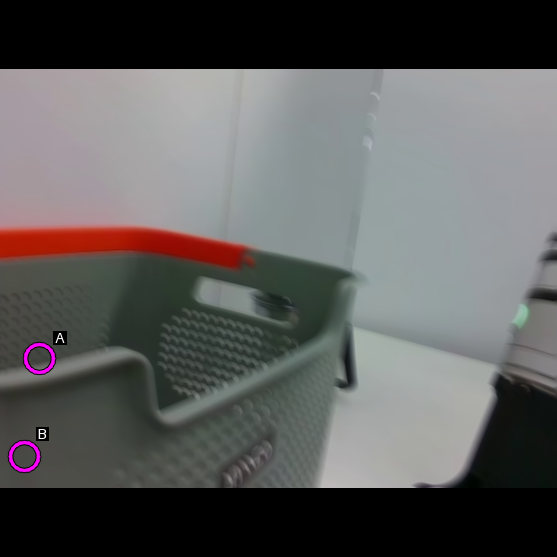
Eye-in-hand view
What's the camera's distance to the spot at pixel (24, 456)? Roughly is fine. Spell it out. Eighteen centimetres.
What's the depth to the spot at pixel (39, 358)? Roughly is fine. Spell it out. Forty-seven centimetres.
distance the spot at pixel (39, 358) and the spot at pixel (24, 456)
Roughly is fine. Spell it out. Thirty-two centimetres.
